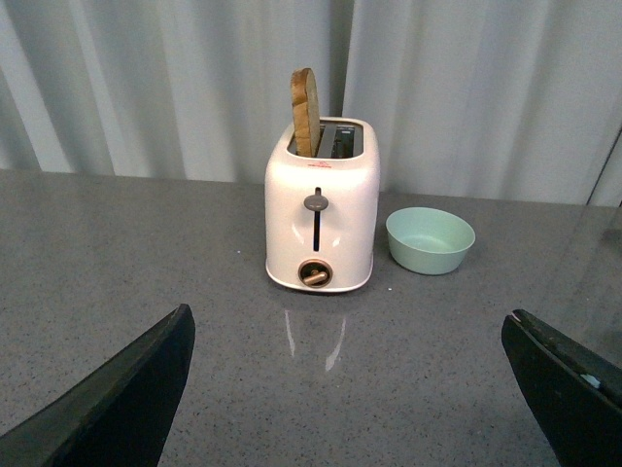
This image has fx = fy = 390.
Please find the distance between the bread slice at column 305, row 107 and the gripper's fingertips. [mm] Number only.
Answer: 364
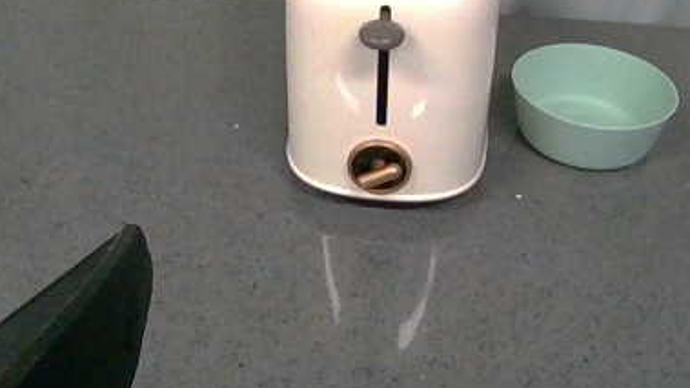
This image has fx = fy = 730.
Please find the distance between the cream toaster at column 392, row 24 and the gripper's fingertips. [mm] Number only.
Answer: 289
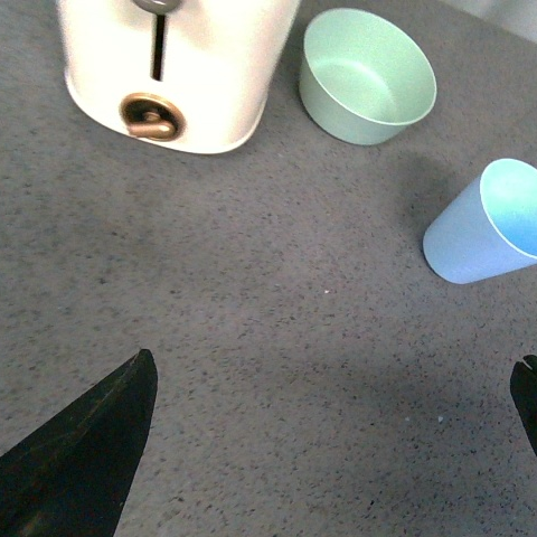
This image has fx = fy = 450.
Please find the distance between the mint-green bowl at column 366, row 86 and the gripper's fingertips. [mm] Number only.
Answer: 377
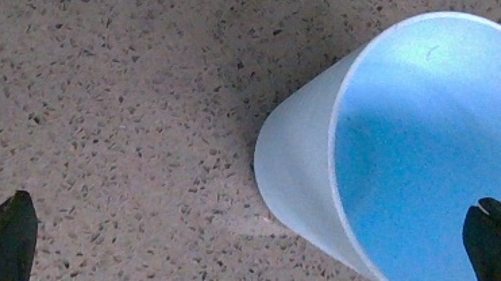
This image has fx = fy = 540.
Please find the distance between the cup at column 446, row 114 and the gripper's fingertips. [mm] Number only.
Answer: 107
